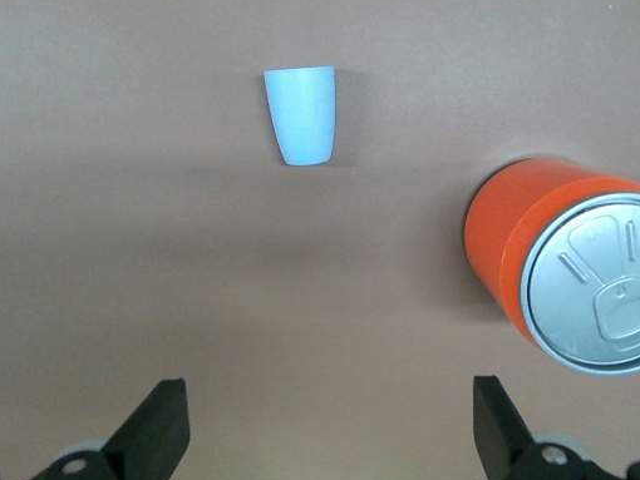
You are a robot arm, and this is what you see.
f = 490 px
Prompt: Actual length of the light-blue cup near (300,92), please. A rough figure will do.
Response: 11 cm

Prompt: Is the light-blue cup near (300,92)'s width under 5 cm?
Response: no

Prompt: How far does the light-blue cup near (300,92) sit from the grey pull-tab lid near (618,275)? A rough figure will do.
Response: 35 cm

